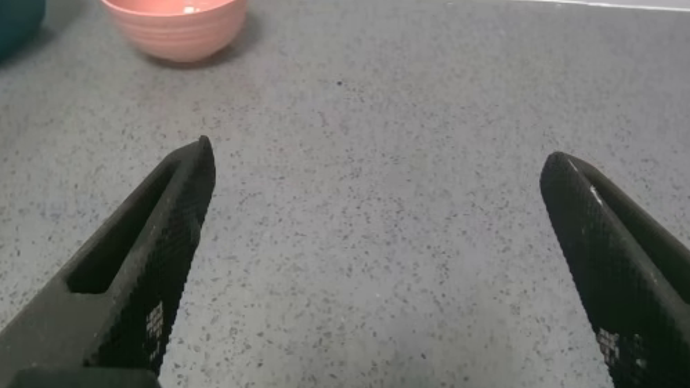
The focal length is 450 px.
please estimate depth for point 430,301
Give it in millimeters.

Measured from the camera, point 430,301 is 291 millimeters away.

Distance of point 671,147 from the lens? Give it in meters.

The distance between the lens and point 671,147 is 0.409 meters.

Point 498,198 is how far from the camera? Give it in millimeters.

The depth of point 498,198 is 356 millimeters.

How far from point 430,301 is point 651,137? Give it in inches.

The segment joining point 651,137 and point 430,301 has a length of 11.4 inches.

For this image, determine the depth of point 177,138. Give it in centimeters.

The camera sees point 177,138 at a depth of 38.8 centimeters.

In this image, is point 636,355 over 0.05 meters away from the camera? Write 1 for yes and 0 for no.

1

